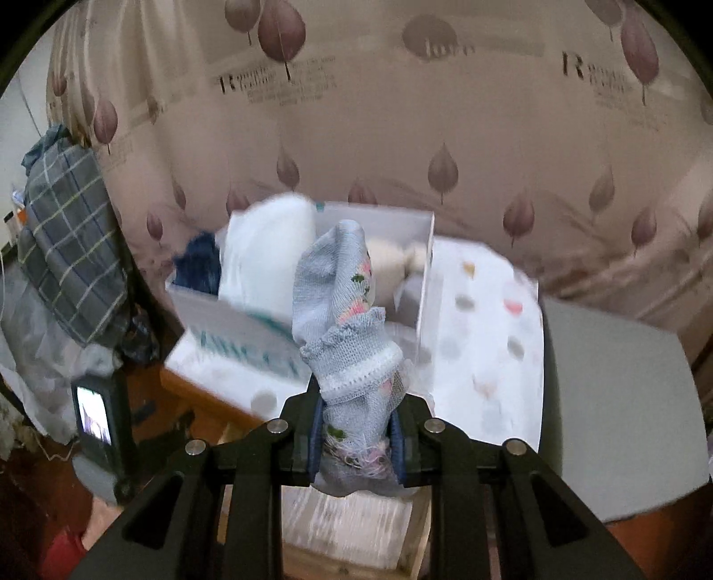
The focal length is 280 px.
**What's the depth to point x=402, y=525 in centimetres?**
33.3 cm

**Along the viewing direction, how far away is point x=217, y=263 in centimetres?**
28.9 cm

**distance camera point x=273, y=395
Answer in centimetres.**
29.1 cm

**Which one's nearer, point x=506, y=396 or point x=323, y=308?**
point x=323, y=308

